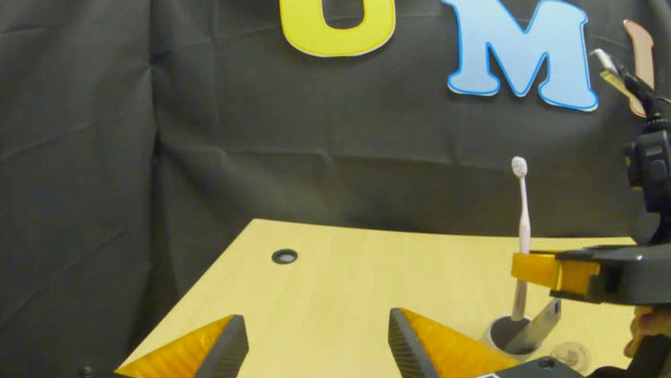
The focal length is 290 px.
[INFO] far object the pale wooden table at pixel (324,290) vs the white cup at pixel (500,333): the pale wooden table
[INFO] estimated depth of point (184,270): 35.9 in
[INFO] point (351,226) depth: 32.4 in
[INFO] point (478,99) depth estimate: 23.5 in
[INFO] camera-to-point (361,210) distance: 31.3 in
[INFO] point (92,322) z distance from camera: 20.2 in
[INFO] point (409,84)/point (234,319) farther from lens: point (409,84)
